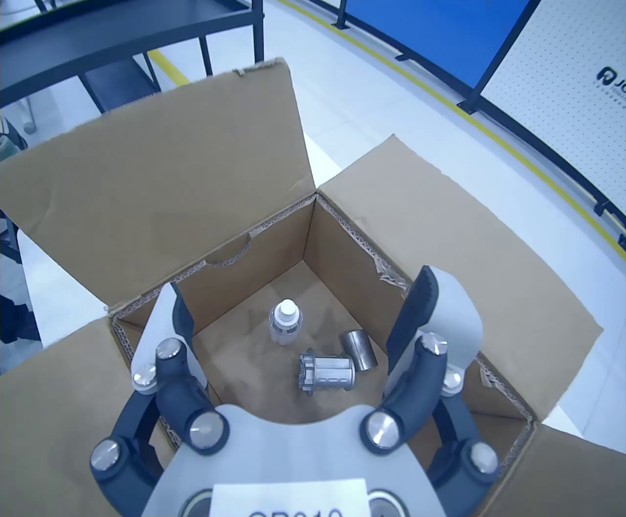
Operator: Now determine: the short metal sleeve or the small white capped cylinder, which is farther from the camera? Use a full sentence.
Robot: Between the short metal sleeve and the small white capped cylinder, the greater distance from the camera belongs to the short metal sleeve.
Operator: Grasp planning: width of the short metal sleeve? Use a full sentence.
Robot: For the short metal sleeve, the width is 1.4 in.
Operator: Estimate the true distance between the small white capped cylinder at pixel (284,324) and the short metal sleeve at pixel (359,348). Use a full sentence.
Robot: The distance separating the small white capped cylinder and the short metal sleeve is roughly 5.0 in.
